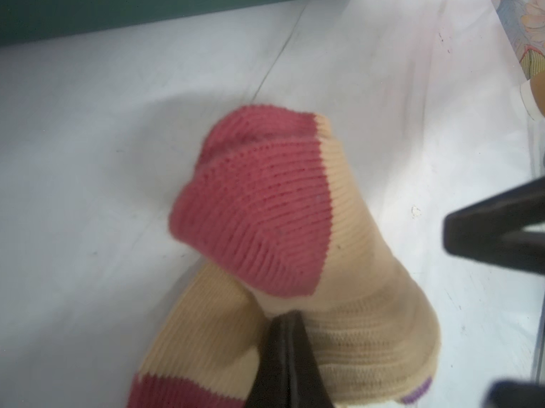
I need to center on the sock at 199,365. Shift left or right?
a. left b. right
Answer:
a. left
